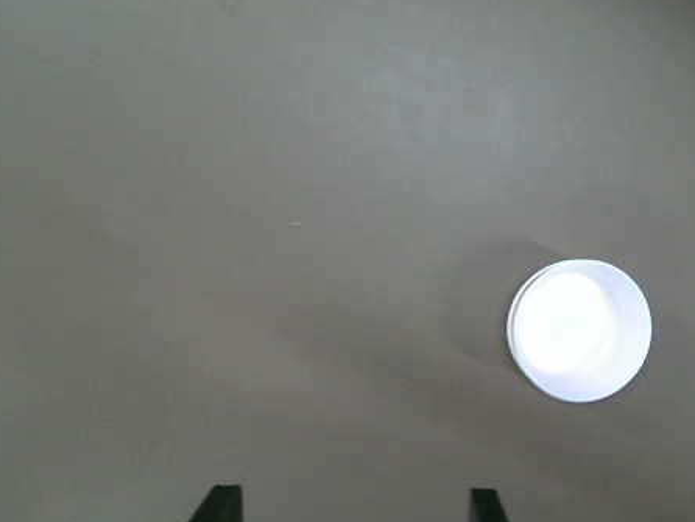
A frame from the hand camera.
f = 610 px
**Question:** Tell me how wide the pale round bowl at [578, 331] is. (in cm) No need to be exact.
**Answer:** Around 13 cm across.

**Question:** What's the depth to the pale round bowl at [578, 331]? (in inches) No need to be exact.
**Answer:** Around 22 in.

